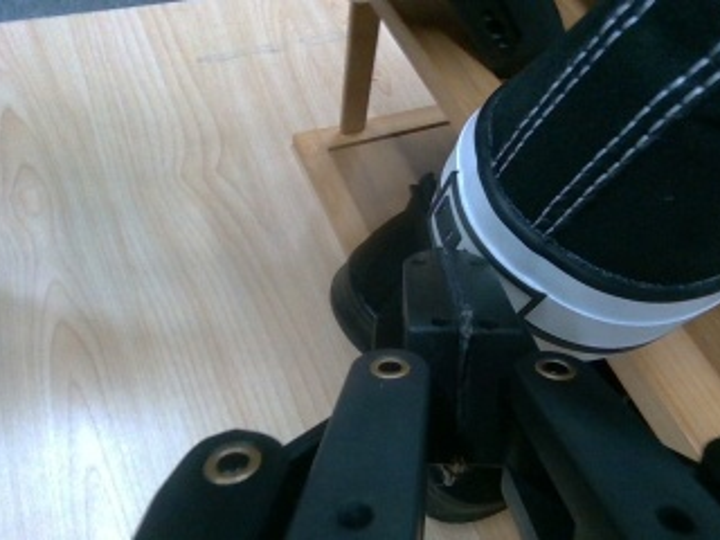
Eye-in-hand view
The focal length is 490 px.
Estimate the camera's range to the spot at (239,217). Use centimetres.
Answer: Approx. 34.7 cm.
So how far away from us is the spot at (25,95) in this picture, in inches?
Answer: Approx. 14.8 in.
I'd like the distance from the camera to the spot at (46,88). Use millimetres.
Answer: Approx. 381 mm.
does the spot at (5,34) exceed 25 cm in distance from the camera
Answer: Yep.
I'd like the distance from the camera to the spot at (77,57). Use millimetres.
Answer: Approx. 400 mm.
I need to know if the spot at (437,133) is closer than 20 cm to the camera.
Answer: Nope.
